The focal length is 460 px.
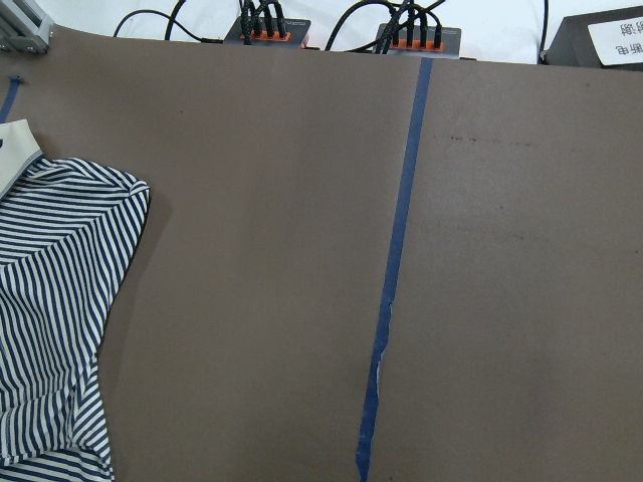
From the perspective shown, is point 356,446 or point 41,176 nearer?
point 356,446

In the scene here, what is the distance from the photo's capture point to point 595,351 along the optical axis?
12.87 inches

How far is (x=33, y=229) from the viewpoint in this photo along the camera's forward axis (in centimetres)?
41.8

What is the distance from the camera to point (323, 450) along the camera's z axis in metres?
0.330

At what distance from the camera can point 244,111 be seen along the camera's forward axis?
1.396ft

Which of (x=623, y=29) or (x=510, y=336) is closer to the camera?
(x=510, y=336)

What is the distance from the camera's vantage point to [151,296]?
38.6 centimetres

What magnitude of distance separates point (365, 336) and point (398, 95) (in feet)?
0.694

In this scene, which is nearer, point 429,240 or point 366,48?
point 429,240

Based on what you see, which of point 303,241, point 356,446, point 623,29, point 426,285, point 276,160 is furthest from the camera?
point 623,29

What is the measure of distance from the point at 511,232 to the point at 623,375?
12.3cm

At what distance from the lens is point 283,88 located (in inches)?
16.82

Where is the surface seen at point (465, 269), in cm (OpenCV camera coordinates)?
(10.9, 2.3, 35.6)

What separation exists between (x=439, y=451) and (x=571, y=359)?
113 mm

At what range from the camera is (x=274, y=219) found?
39.0cm

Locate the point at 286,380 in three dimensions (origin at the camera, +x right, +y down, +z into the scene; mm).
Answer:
(-27, 106, 349)

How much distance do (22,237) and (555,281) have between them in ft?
1.476

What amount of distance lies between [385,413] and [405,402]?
0.65 inches

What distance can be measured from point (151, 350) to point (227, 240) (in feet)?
0.351

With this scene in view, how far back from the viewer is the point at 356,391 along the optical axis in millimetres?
340

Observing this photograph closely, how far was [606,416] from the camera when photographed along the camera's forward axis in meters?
0.314

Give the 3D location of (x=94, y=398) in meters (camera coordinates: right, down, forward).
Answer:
(-0.178, 0.124, 0.362)

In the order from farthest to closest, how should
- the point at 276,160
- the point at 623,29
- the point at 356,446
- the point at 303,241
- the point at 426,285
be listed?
the point at 623,29, the point at 276,160, the point at 303,241, the point at 426,285, the point at 356,446
